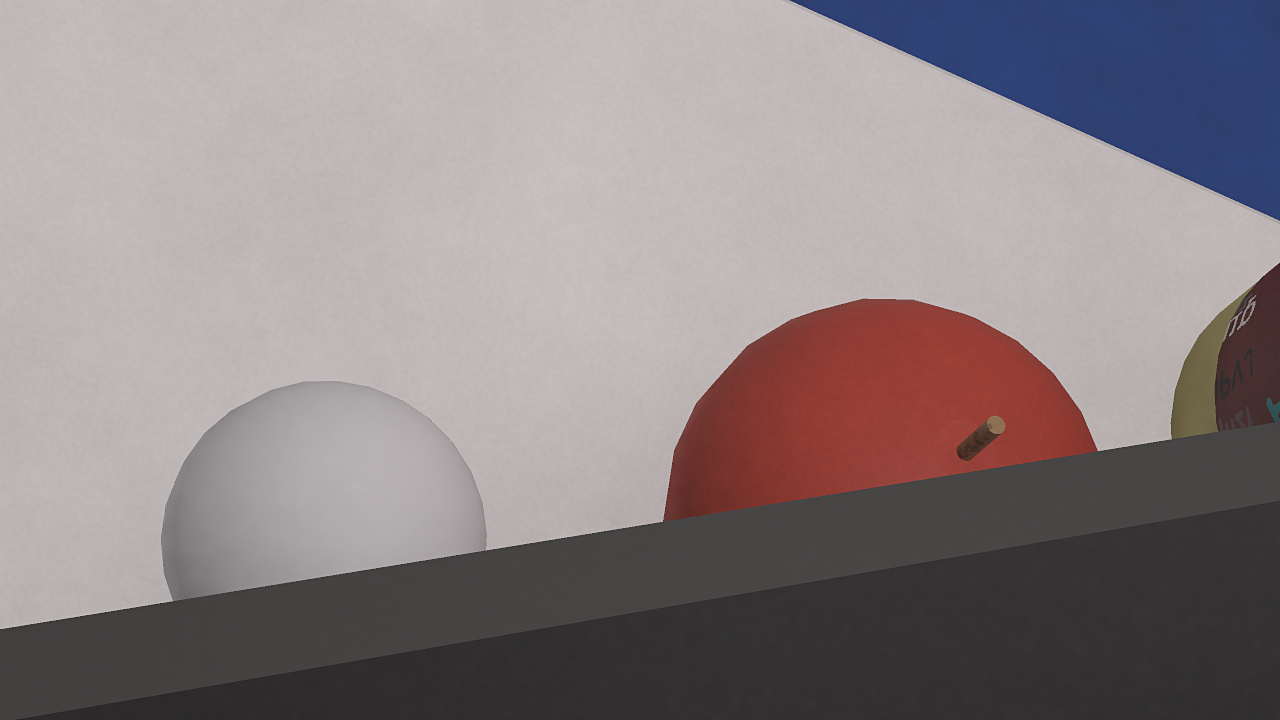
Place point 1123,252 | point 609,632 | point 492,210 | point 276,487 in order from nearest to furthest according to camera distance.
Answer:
point 609,632
point 276,487
point 492,210
point 1123,252

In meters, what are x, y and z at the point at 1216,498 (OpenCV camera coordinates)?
(0.051, 0.012, 0.267)

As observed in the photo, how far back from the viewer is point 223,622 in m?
0.236

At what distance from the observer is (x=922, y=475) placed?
390mm

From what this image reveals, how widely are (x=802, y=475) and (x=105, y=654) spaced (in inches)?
6.73

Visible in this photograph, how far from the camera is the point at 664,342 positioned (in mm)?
450

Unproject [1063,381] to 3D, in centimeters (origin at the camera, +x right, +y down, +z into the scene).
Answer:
(6.6, 0.3, 46.8)

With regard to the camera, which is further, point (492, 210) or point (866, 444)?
point (492, 210)

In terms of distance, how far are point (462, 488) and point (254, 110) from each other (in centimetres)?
8.2

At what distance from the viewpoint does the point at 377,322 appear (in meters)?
0.438

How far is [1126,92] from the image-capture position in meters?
1.482

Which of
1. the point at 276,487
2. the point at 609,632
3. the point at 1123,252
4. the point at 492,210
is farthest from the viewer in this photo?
the point at 1123,252

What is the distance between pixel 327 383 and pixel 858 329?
71mm

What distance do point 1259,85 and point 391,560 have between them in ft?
3.896

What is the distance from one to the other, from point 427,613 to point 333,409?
0.490 feet

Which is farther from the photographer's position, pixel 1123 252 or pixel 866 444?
pixel 1123 252

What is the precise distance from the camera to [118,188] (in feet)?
1.423

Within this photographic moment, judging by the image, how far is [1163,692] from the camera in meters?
0.354

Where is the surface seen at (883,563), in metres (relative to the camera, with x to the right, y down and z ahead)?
(0.021, 0.017, 0.255)

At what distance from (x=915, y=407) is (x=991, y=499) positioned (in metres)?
0.134

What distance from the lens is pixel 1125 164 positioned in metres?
0.487

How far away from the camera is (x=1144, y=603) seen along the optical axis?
0.299m
